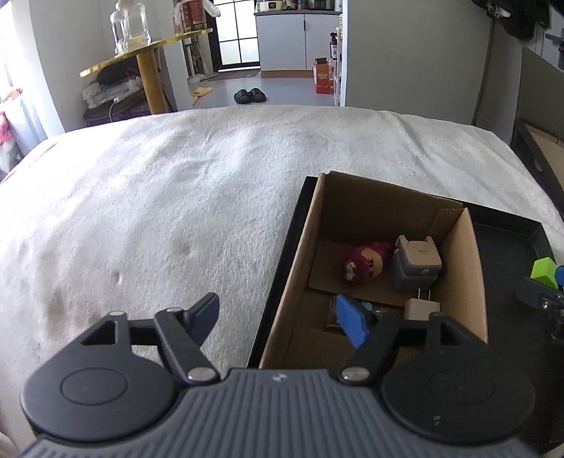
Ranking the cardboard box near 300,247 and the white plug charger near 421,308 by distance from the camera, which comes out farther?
white plug charger
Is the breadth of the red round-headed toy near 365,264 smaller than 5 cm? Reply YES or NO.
YES
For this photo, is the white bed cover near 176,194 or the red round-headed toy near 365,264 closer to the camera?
red round-headed toy
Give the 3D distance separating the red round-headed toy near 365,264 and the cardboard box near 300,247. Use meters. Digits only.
0.088
